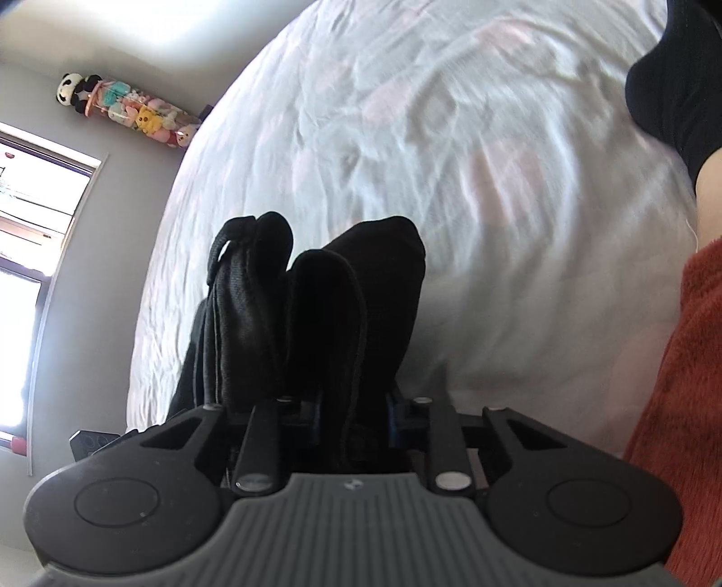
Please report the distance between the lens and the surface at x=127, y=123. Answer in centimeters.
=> That's 159.6cm.
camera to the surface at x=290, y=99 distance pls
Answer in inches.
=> 20.0in.
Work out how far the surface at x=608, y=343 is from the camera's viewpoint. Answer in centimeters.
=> Roughly 14.5cm from the viewpoint.
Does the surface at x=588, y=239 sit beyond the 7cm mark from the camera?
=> yes
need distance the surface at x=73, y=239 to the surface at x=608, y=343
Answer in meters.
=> Straight line: 2.138m.
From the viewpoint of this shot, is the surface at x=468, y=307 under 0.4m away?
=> yes
